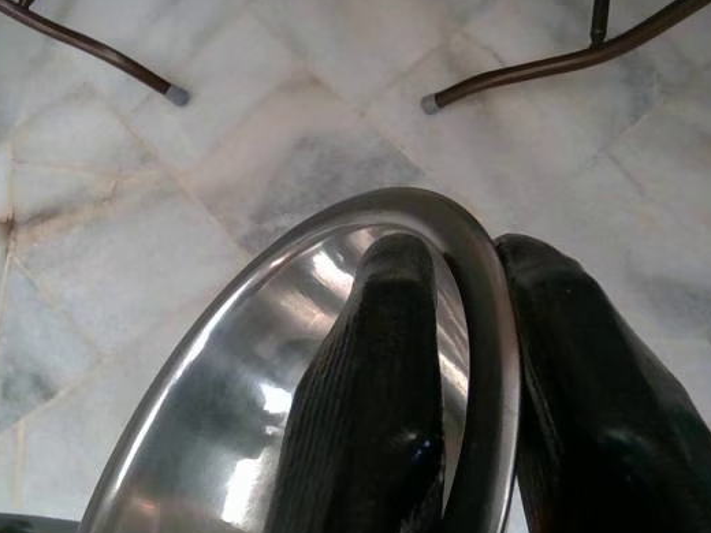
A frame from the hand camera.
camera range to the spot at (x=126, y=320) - 30.3 inches
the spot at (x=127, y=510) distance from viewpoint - 6.5 inches
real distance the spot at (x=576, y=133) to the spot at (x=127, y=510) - 29.3 inches
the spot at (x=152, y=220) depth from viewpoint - 31.7 inches
